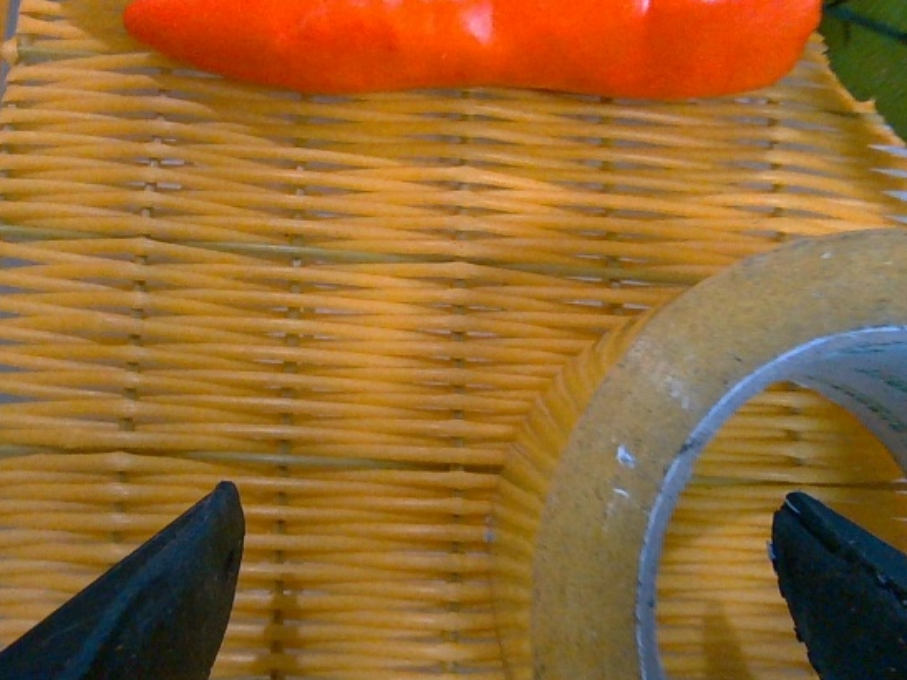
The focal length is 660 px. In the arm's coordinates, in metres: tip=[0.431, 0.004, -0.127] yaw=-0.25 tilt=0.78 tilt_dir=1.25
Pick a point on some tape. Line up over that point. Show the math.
Tape: pixel (609, 514)
Spot straight below the gripper: (499, 511)
Error right in the image ≈ 0.012 m
Error up in the image ≈ -0.001 m
Image right, in the arm's axes = (cos(yaw), sin(yaw)) = (cos(-0.25), sin(-0.25)) = (0.969, -0.247)
Image up, in the arm's axes = (-sin(yaw), cos(yaw)) = (0.247, 0.969)
Move = error right · image right + error up · image up = 0.012 · (0.969, -0.247) + (-0.001) · (0.247, 0.969) = (0.011, -0.004) m
Target = tip + move = (0.431, 0.004) + (0.011, -0.004) = (0.442, 0.000) m
Distance to move = √(0.011² + (-0.004)²) = 0.012 m
Lined up before moving (within 0.02 m)? 0.012 < 0.02, so yes
